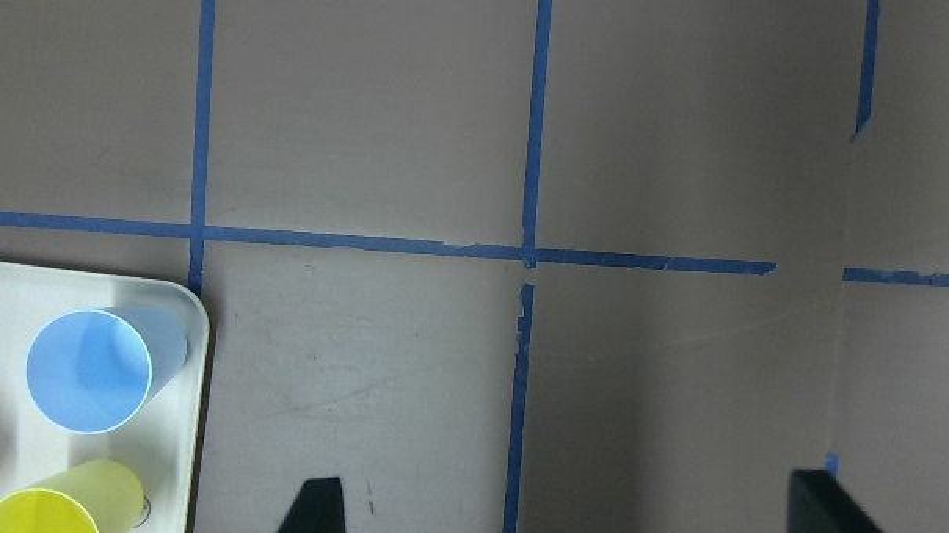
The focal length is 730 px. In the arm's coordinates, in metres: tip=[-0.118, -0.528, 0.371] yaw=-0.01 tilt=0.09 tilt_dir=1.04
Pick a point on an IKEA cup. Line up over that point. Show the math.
IKEA cup: at (99, 362)
Where the gripper would land: (501, 291)
Error right in the image ≈ -0.265 m
Error up in the image ≈ -0.037 m
Image right, in the arm's axes = (cos(yaw), sin(yaw)) = (cos(-0.01), sin(-0.01)) = (1.000, -0.010)
Image up, in the arm's axes = (-sin(yaw), cos(yaw)) = (0.010, 1.000)
Move = error right · image right + error up · image up = -0.265 · (1.000, -0.010) + (-0.037) · (0.010, 1.000) = (-0.265, -0.034) m
Goal = tip + move = (-0.118, -0.528) + (-0.265, -0.034) = (-0.383, -0.562) m
Length of the move = √((-0.265)² + (-0.034)²) = 0.267 m
Lined up already (within 0.02 m)? 0.267 ≥ 0.02, so no
